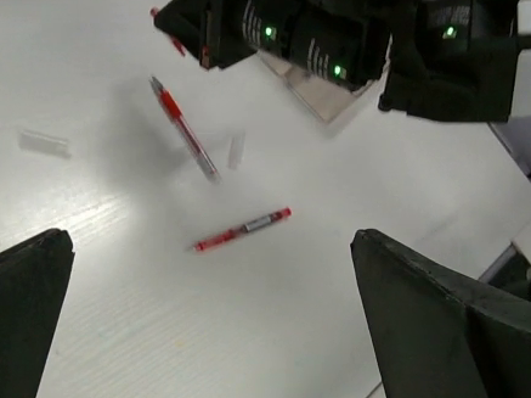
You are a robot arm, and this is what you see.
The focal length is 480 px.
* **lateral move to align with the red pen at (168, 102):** 5.6 centimetres left
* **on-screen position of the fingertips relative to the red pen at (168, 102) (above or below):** below
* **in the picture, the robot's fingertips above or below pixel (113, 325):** above
